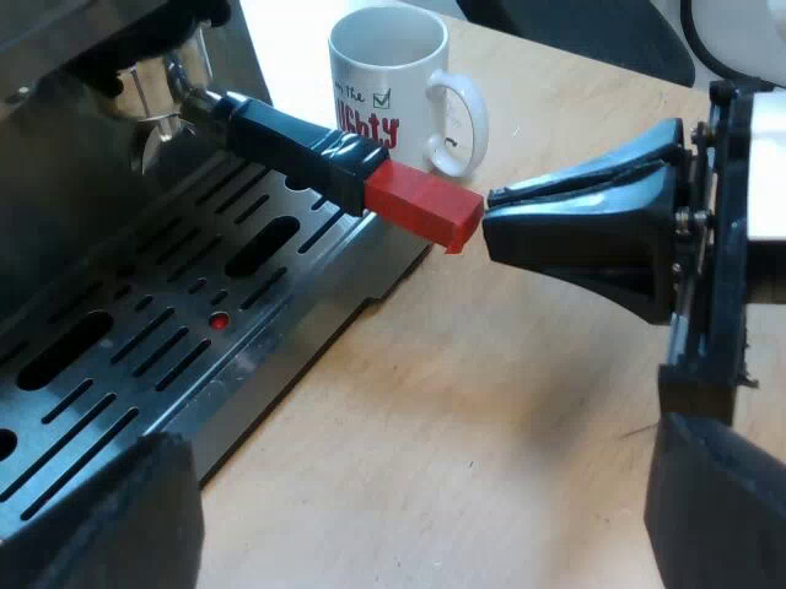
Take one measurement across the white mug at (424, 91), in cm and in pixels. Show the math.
Real size ≈ 9.8 cm
Edges: (334, 91), (479, 91)
Apparent size = 479 - 334 = 145 px
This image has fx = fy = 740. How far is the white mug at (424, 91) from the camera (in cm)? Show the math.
Depth = focal length × real size / apparent size = 740 × 9.8 / 145 = 50.0 cm
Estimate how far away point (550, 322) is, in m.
0.457
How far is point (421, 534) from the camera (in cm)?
37.0
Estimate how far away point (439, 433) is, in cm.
40.8
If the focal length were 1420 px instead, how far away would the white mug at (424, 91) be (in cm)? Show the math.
Depth = focal length × real size / apparent size = 1420 × 9.8 / 145 = 96.0 cm
